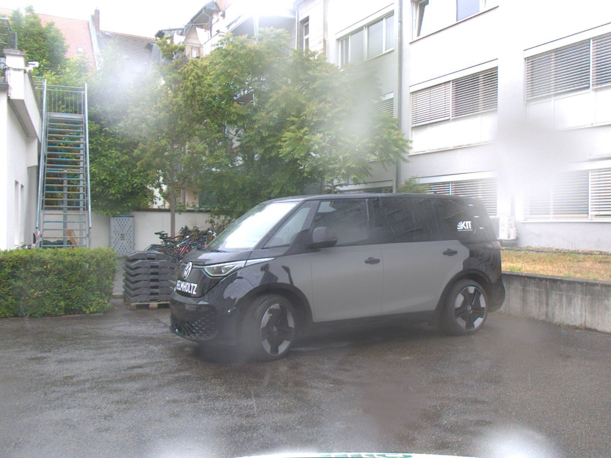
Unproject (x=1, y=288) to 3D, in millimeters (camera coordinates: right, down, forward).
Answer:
(-4730, 881, 9830)

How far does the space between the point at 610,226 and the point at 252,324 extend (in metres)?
10.8

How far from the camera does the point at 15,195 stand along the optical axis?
13.6 meters

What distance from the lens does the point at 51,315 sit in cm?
1008

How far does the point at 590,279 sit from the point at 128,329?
22.1ft

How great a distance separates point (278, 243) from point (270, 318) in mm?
823

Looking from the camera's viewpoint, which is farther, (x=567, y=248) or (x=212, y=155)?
(x=212, y=155)

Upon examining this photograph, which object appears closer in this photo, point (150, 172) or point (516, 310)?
point (516, 310)

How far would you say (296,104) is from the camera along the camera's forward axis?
19.2m

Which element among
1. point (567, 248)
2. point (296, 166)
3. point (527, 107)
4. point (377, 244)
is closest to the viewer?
point (377, 244)

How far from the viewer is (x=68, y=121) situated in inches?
810

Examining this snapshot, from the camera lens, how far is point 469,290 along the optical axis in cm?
840

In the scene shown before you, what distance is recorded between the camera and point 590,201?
1491 centimetres

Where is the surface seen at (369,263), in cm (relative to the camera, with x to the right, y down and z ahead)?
(81, 42, 774)

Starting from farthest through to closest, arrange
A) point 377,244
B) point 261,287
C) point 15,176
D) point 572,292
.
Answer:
1. point 15,176
2. point 572,292
3. point 377,244
4. point 261,287

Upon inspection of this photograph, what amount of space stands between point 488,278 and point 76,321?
6503mm

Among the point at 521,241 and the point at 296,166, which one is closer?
the point at 521,241

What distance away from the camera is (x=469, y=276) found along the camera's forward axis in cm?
877

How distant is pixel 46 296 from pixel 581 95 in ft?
42.5

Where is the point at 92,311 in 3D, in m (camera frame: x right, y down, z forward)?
(-3.52, 1.30, 10.38)

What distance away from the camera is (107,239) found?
75.9 ft

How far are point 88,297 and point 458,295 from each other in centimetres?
599

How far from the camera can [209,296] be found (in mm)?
6788
